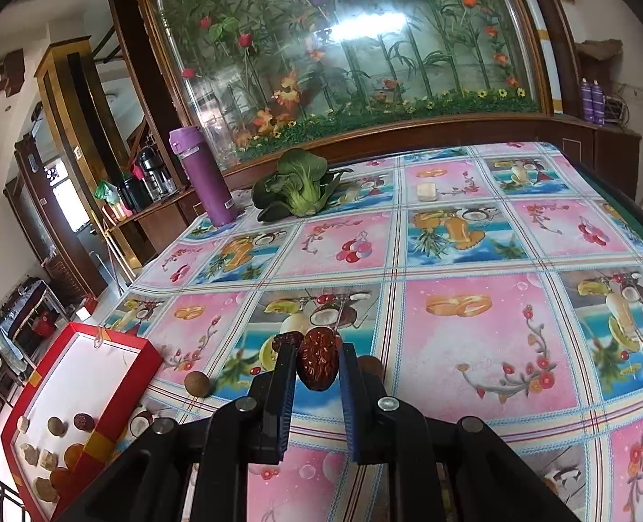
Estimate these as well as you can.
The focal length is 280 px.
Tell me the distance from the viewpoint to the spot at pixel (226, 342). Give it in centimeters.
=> Looks like 24.2 centimeters.
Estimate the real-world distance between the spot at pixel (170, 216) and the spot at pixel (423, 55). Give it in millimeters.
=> Roughly 1576 millimeters.
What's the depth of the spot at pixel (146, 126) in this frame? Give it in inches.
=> Close to 61.1 inches.
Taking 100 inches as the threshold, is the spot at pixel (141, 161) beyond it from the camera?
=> no
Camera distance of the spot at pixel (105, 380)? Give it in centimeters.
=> Its depth is about 22.6 centimeters.
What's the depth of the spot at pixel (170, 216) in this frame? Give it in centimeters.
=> Looks like 142.8 centimeters.
